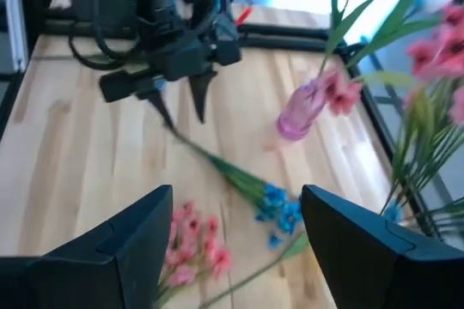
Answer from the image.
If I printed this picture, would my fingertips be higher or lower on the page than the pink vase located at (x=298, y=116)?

lower

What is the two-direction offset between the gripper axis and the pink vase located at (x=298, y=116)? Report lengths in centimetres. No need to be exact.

14 right, 6 down

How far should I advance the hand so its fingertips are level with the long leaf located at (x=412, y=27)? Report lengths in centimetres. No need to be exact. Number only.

27

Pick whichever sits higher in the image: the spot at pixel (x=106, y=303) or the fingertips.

the fingertips

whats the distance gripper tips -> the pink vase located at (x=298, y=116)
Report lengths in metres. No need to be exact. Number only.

0.43

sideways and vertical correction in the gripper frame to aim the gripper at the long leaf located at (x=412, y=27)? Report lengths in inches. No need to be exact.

9 right, 3 up

